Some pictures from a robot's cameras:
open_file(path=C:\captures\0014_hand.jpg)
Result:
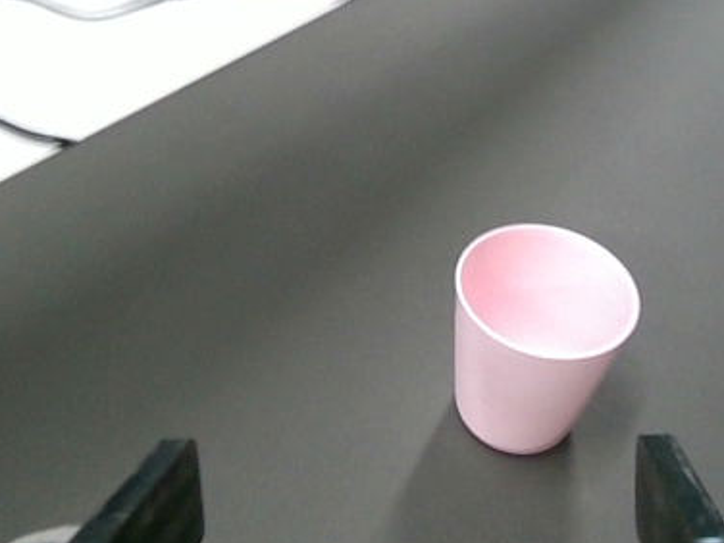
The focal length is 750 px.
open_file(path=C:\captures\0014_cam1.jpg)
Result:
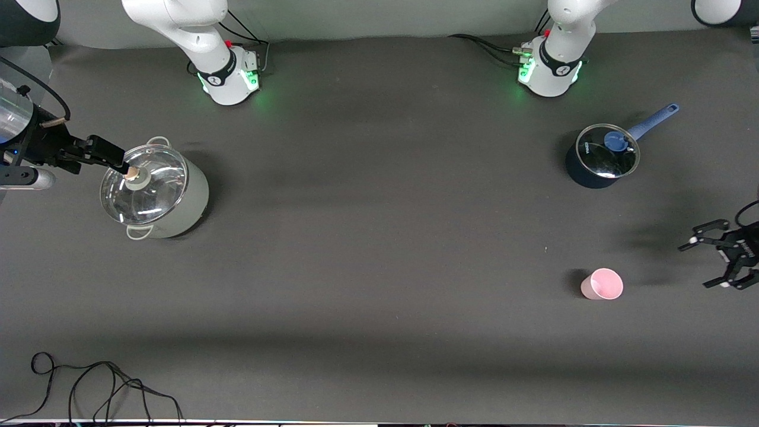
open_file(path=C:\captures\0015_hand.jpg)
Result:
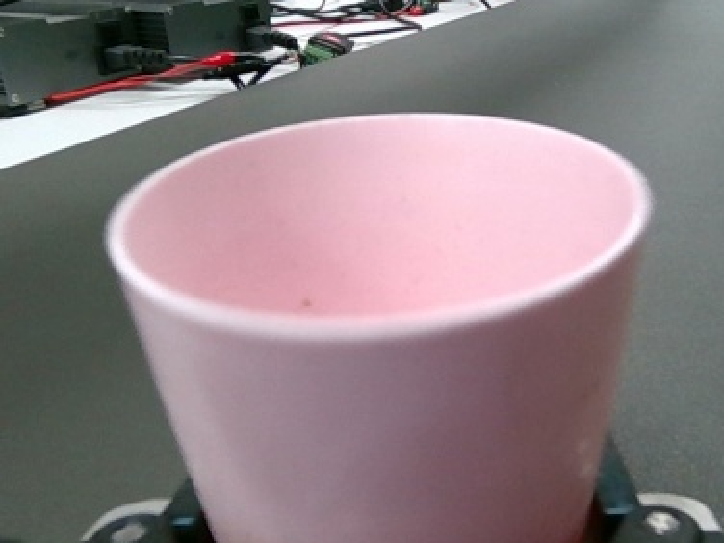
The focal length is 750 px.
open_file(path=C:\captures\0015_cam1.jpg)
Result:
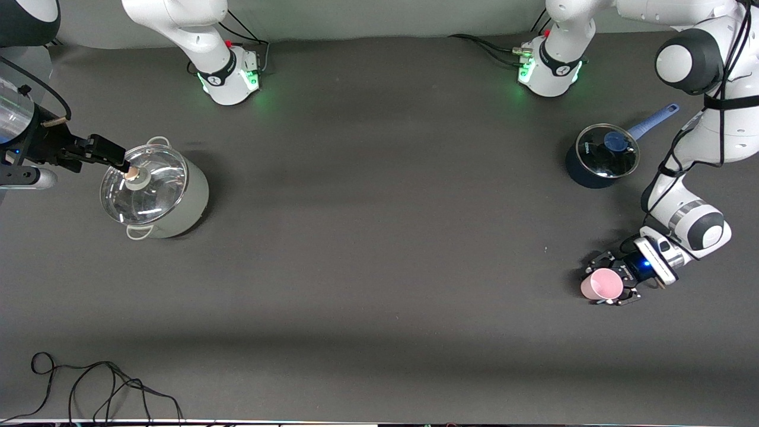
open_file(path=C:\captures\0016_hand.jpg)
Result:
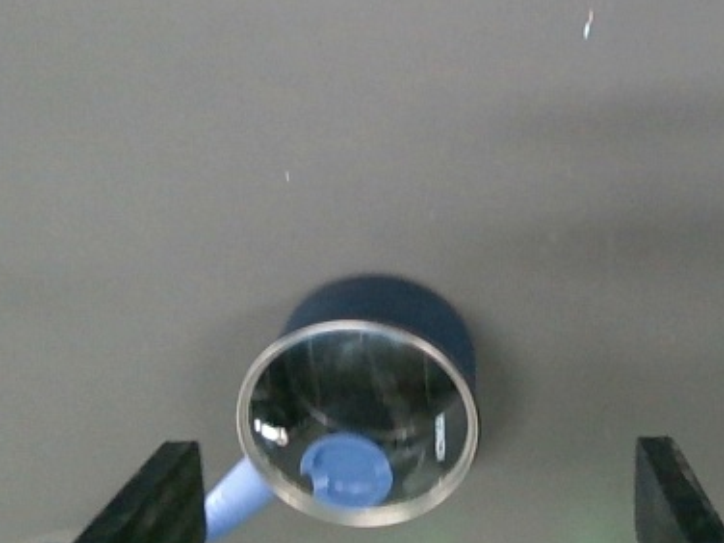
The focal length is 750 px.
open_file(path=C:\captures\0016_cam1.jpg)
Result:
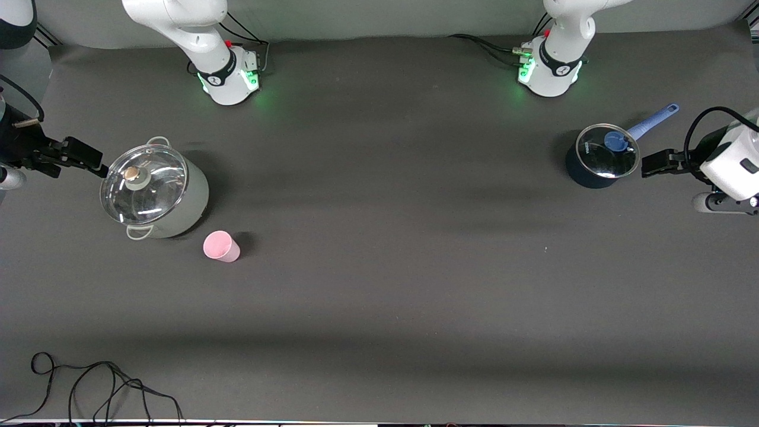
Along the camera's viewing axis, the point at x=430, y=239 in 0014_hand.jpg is 439 mm out.
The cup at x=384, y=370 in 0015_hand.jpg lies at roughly 78 mm from the camera.
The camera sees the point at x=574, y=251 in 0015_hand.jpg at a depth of 117 mm.
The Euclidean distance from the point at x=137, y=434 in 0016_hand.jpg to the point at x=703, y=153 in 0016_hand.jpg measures 525 mm.
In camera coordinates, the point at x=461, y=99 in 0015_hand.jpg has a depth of 479 mm.
